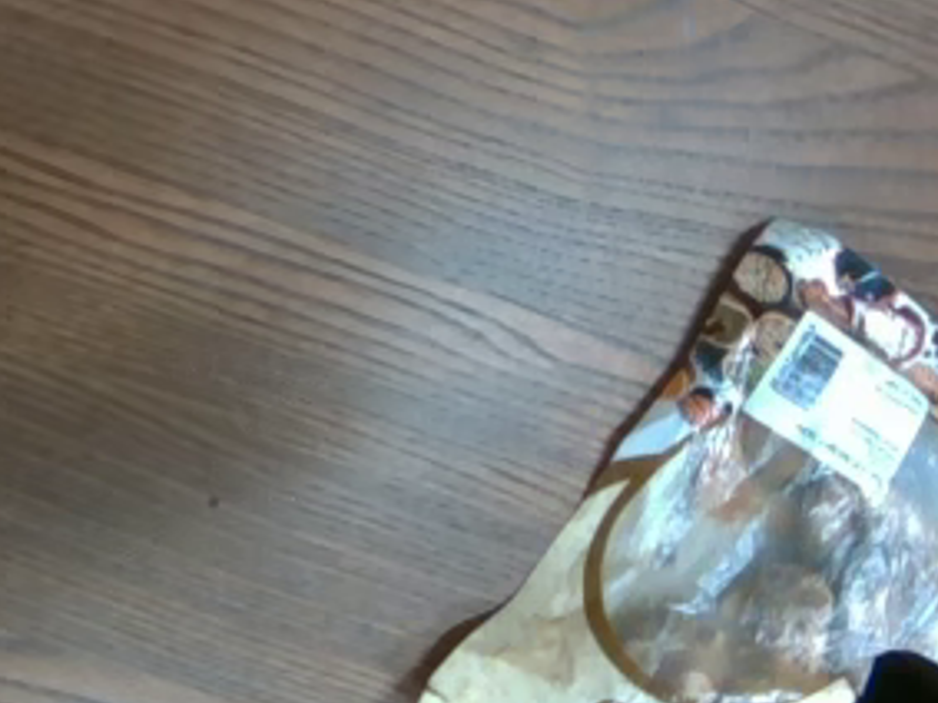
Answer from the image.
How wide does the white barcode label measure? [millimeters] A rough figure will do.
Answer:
It measures about 48mm.
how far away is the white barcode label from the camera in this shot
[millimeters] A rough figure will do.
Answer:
346mm or so.
